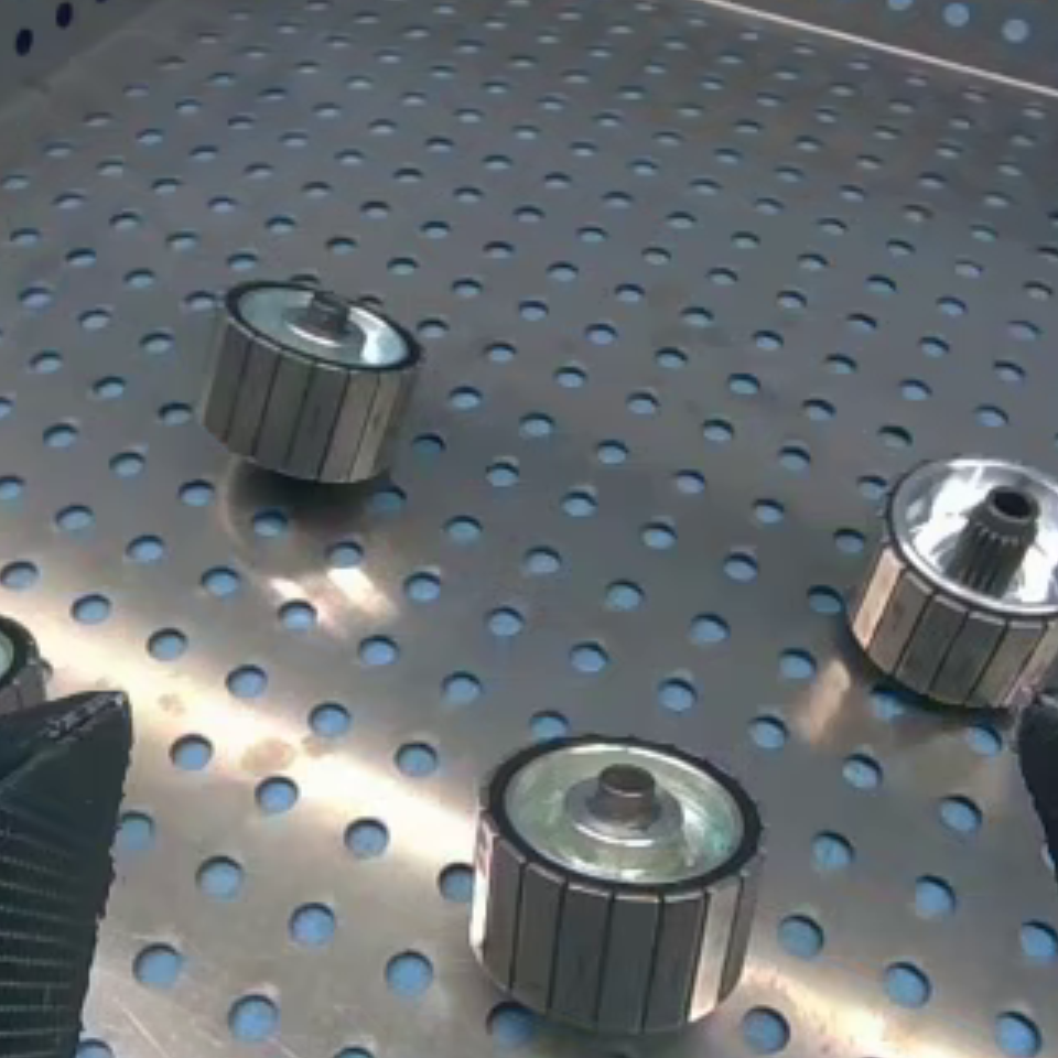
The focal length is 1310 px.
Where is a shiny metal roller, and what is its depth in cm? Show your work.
Pixel: (312, 385)
Edge pixels: (217, 354), (402, 415)
Size in the image = √((402 - 217)² + (415 - 354)²) = 195 px
True size ≈ 3.5 cm
Distance = focal length · true size / size in the image = 1310 · 3.5 / 195 = 23.5 cm
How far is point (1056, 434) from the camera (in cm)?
27.6
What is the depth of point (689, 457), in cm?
26.6
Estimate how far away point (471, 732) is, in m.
0.217
